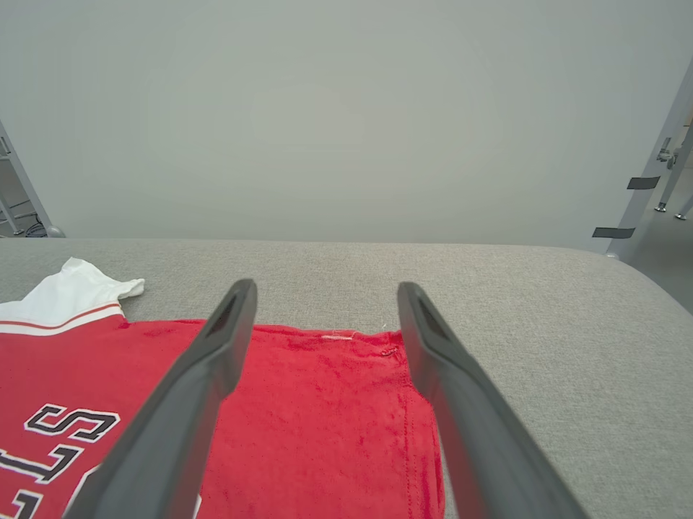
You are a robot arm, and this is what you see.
the depth at point (660, 104)? Give it in centimetres.
Answer: 53.7 cm
Which has the larger distance to the camera, point (158, 213) or point (128, 412)?
Answer: Point (158, 213)
how much further back is point (608, 229) compared to point (621, 39)
Give it in centimetres.
Answer: 16.6 cm
Depth reading at point (518, 450)? Give it in centimetres.
Answer: 6.1 cm
